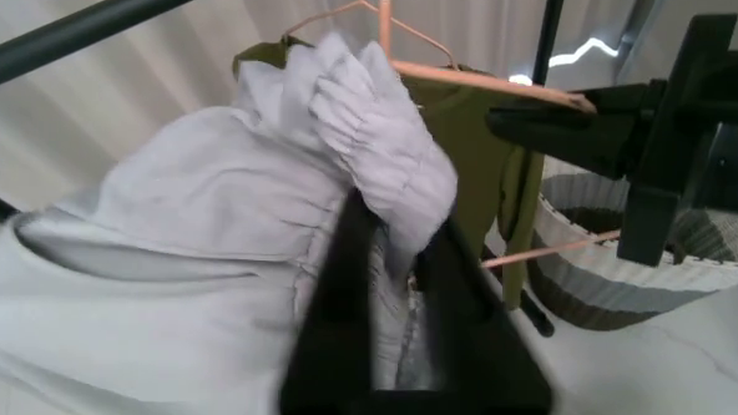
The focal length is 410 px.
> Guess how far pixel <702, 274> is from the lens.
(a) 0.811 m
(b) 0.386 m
(a) 0.811 m
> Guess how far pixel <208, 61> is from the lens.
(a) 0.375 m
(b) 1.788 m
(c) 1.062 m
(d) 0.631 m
(c) 1.062 m
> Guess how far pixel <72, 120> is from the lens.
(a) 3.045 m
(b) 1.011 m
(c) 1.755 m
(b) 1.011 m
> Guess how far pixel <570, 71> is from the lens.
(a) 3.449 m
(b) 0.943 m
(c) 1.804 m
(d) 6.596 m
(c) 1.804 m
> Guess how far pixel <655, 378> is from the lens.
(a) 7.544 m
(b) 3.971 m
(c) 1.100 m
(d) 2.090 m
(c) 1.100 m
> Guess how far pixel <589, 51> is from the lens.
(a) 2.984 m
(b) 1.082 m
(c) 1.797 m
(c) 1.797 m
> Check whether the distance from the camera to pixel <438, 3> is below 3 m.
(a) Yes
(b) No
(a) Yes
